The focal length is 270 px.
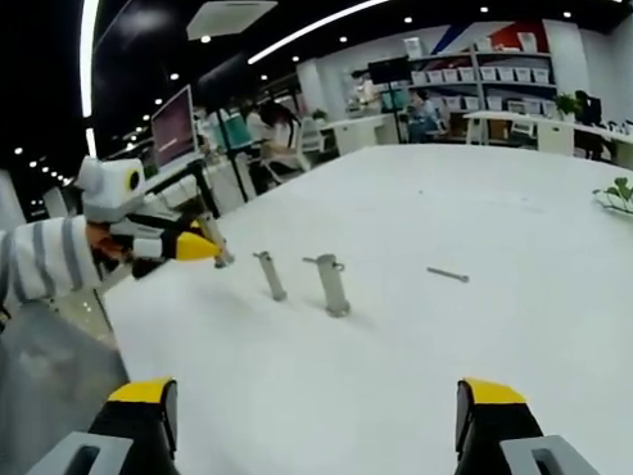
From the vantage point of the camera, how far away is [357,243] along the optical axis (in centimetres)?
40.3

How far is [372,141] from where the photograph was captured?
3538mm

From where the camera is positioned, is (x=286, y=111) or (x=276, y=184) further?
(x=276, y=184)

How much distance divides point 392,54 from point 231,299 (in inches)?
223.99

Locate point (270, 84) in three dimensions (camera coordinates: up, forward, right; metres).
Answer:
(3.443, 5.320, -0.988)

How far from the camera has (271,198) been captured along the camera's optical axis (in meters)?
0.750

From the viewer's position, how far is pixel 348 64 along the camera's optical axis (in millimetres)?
4908

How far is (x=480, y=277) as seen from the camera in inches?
10.41

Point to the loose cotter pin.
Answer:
[448, 275]

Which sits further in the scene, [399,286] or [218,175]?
[218,175]

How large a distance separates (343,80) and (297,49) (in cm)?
121.4

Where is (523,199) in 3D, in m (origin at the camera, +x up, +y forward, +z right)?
(0.083, 0.408, 0.394)

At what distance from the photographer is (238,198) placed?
7.224ft

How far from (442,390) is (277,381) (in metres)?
0.138

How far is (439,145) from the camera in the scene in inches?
37.72

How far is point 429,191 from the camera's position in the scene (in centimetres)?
53.1

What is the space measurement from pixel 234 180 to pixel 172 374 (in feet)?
6.844

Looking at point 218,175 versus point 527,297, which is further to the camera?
point 218,175
